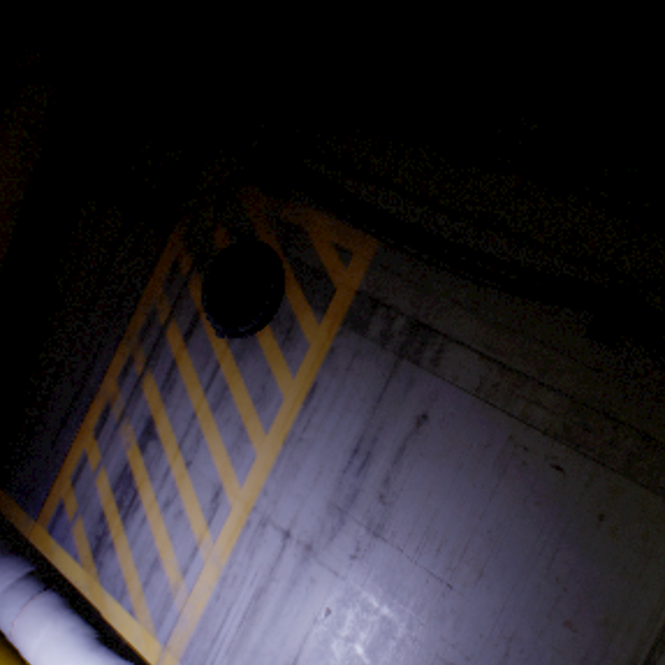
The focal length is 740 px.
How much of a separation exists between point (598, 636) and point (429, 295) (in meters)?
2.48

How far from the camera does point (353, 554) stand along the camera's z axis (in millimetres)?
5343

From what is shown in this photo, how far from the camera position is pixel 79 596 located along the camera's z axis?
5.41 m

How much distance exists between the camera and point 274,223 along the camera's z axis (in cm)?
627

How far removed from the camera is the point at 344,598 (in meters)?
5.33

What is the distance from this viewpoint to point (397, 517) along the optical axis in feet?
17.1

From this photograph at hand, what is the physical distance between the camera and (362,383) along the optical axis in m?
5.55

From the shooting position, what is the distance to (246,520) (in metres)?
5.89

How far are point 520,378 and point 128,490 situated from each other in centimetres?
361

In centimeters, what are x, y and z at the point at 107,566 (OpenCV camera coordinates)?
(-188, 199, 658)

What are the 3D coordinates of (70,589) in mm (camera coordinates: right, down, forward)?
(-1804, 1802, 5437)

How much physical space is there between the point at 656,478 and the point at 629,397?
51 cm

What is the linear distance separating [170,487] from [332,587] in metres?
1.74

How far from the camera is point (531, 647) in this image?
457 cm

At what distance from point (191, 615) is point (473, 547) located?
2.47 meters

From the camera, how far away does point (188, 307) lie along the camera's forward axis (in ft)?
21.7

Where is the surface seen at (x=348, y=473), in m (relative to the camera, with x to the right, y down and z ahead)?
(0.14, 1.04, 5.48)

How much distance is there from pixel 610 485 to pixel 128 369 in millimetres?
4310
